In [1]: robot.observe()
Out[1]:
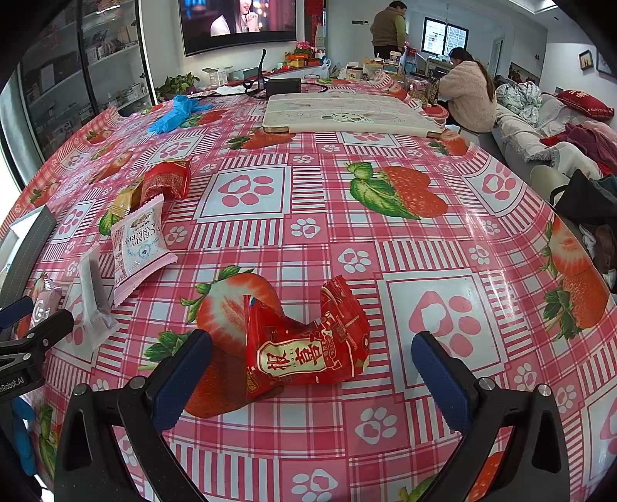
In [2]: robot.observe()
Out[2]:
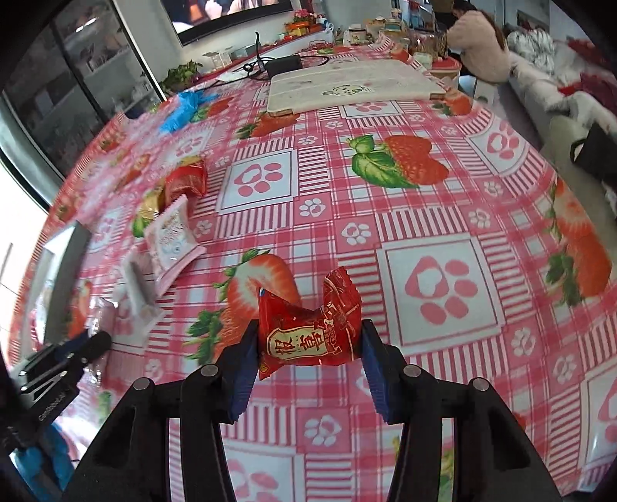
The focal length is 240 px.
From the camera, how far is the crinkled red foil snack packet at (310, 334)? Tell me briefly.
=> About 10.0 centimeters from the camera.
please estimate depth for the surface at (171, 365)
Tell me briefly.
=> It's 13.9 centimeters away.
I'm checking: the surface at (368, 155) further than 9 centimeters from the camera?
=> Yes.
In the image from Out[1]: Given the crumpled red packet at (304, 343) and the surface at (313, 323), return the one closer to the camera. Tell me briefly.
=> The crumpled red packet at (304, 343) is nearer.
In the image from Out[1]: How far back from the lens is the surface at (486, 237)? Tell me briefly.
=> That's 15.3 centimeters.
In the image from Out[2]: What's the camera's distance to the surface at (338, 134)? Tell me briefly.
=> Close to 21.7 centimeters.
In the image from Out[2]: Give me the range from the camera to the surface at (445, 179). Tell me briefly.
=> Roughly 16.6 centimeters from the viewpoint.
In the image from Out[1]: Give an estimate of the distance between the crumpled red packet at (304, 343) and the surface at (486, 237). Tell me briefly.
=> I get 16.6 centimeters.
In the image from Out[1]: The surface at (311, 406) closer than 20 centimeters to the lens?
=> Yes.
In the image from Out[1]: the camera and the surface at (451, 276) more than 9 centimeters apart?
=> Yes.
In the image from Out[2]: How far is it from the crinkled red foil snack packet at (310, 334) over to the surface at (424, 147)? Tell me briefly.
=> 19.7 centimeters
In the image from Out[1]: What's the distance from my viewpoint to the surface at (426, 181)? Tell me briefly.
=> Maybe 19.6 centimeters.
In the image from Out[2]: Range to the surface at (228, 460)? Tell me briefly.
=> 10.3 centimeters.
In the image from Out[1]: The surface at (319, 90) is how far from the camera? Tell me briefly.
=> It's 41.2 centimeters away.
